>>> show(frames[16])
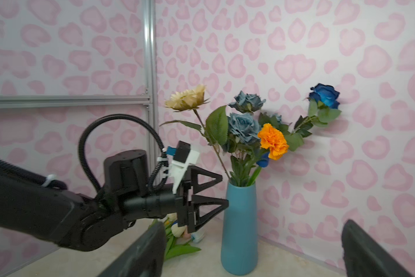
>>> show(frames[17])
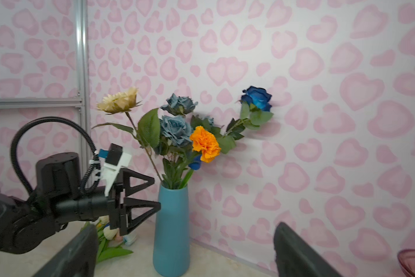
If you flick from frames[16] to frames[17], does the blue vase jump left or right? left
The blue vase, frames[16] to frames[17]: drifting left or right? left
